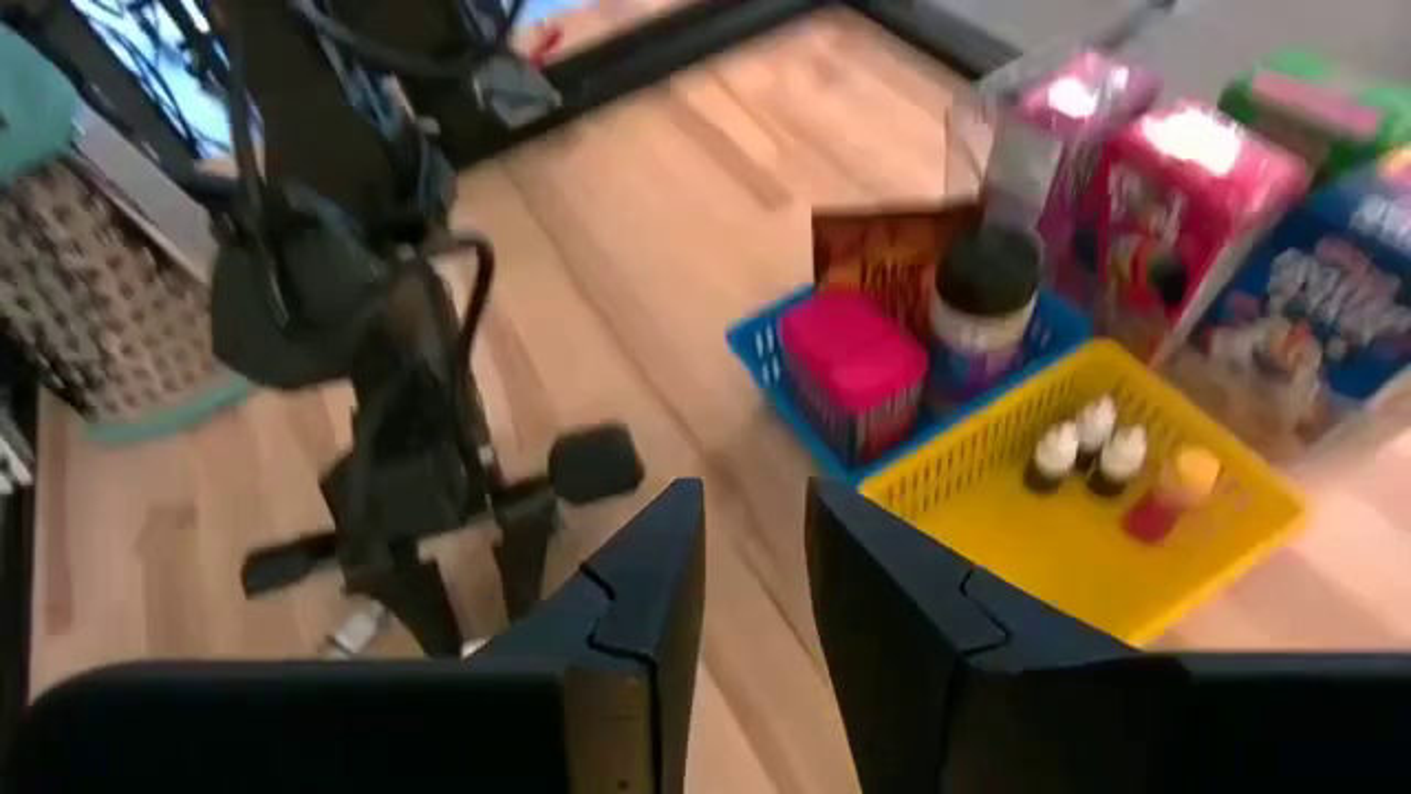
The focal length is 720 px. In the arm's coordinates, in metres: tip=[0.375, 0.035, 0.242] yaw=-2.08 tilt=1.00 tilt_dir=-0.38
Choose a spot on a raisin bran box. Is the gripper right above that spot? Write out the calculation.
Raisin bran box: pixel (1290, 360)
Spot straight below the gripper: (842, 774)
Error right in the image ≈ 0.222 m
Error up in the image ≈ 0.154 m
Image right, in the arm's axes = (cos(yaw), sin(yaw)) = (cos(-2.08), sin(-2.08)) = (-0.487, -0.873)
Image up, in the arm's axes = (-sin(yaw), cos(yaw)) = (0.873, -0.487)
Move = error right × image right + error up × image up = 0.222 × (-0.487, -0.873) + 0.154 × (0.873, -0.487) = (0.026, -0.269) m
Target = tip + move = (0.375, 0.035) + (0.026, -0.269) = (0.401, -0.234) m
Distance to move = √(0.026² + (-0.269)²) = 0.270 m
Lined up (within 0.02 m)? 0.270 ≥ 0.02, so no
